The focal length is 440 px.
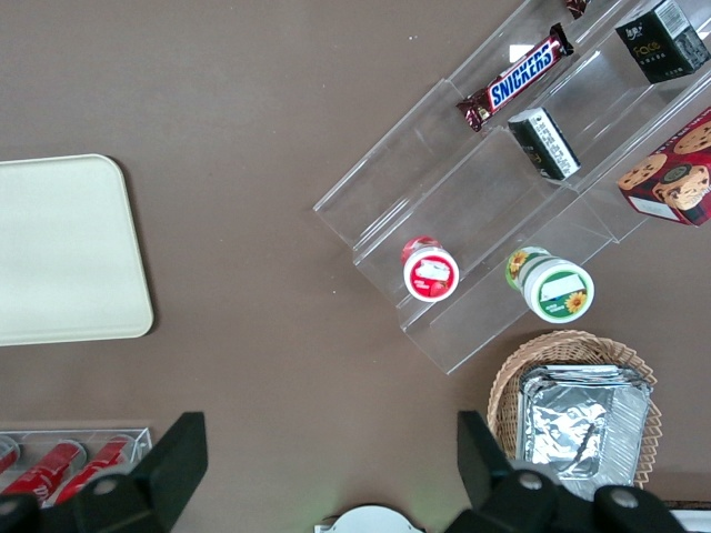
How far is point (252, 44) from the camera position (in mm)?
526

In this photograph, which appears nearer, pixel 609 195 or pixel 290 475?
pixel 609 195

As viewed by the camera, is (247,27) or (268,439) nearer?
(247,27)

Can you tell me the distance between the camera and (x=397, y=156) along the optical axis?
55.8cm

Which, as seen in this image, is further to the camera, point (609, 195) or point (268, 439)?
point (268, 439)

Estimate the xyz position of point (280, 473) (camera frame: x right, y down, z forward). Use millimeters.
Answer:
(-128, 329, 691)

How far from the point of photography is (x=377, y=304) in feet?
2.02

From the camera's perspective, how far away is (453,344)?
578 millimetres

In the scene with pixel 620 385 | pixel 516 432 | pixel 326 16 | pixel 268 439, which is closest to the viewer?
pixel 326 16

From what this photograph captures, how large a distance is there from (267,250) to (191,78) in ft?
0.75

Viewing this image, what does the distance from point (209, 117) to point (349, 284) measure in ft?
0.91

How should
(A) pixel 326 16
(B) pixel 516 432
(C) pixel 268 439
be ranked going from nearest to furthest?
1. (A) pixel 326 16
2. (B) pixel 516 432
3. (C) pixel 268 439

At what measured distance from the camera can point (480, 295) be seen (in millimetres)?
574

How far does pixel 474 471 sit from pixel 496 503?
1.05 inches

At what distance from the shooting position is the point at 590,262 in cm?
59.0

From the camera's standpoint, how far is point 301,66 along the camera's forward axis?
1.743ft

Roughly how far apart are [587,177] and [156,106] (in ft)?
1.72

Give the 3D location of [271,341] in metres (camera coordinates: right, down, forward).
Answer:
(-0.130, 0.112, 0.631)

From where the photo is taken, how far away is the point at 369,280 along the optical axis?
60.0 centimetres

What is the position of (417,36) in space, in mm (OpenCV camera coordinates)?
(64, -268, 521)

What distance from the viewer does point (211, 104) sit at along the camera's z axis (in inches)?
21.53

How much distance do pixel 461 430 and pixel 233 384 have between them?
22.76 inches

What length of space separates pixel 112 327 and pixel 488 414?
549 millimetres
